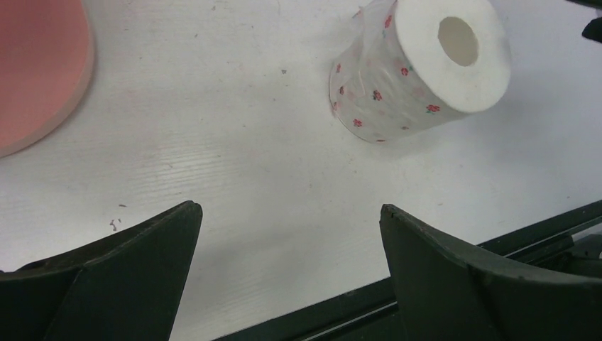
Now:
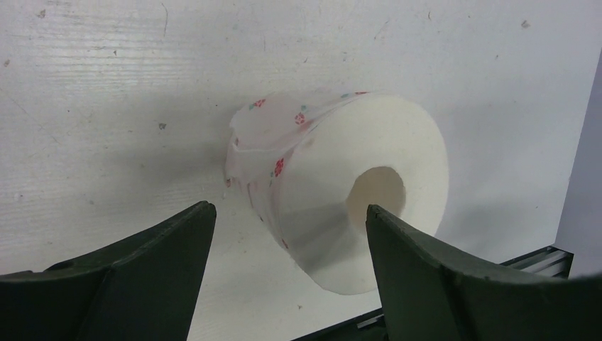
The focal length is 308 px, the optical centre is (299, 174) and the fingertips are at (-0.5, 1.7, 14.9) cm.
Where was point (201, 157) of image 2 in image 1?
[311, 93]
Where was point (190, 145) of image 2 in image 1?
[303, 85]
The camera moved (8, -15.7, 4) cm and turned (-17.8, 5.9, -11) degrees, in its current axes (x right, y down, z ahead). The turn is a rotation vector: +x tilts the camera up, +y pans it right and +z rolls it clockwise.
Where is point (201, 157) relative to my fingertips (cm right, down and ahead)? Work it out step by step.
Same point in image 1: (311, 93)
Lens distortion: small
Corrected for the turn = (311, 93) rotated by (17.8, -5.9, 11) degrees = (306, -20)
Disparity in y = -20 - 157 = -177 px
Pixels from centre = -20 - 174 = -194 px
Depth = (focal length * move down - pixels from centre * move ahead) / disparity = (308 * (-15.7) - (-194) * 4) / (-177) = (-4835.6 - (-776)) / (-177) = -4059.6 / (-177) = 22.9 cm
Right of the camera = (x - centre x) * depth / focal length = (201 - 299) * 22.9 / 308 = -7.3 cm
Down from the camera = (y - centre y) * depth / focal length = (157 - 174) * 22.9 / 308 = -1.3 cm
Offset = (right, down, depth) - fingertips = (-7.3, -1.3, 22.9) - (-0.5, 1.7, 14.9) = (-6.8, -3.0, 8.0) cm
If I closed now, would that point be between the fingertips? no
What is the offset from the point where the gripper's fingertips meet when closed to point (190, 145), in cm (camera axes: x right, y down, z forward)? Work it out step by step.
Same point in image 1: (303, 85)
Lens distortion: small
Corrected for the turn = (303, 85) rotated by (17.8, -5.9, 11) degrees = (299, -33)
Disparity in y = -33 - 145 = -178 px
Pixels from centre = -33 - 174 = -207 px
Depth = (focal length * move down - pixels from centre * move ahead) / disparity = (308 * (-15.7) - (-207) * 4) / (-178) = (-4835.6 - (-828)) / (-178) = -4007.6 / (-178) = 22.5 cm
Right of the camera = (x - centre x) * depth / focal length = (190 - 299) * 22.5 / 308 = -8.0 cm
Down from the camera = (y - centre y) * depth / focal length = (145 - 174) * 22.5 / 308 = -2.1 cm
Offset = (right, down, depth) - fingertips = (-8.0, -2.1, 22.5) - (-0.5, 1.7, 14.9) = (-7.5, -3.8, 7.6) cm
If I closed now, would that point be between the fingertips? no
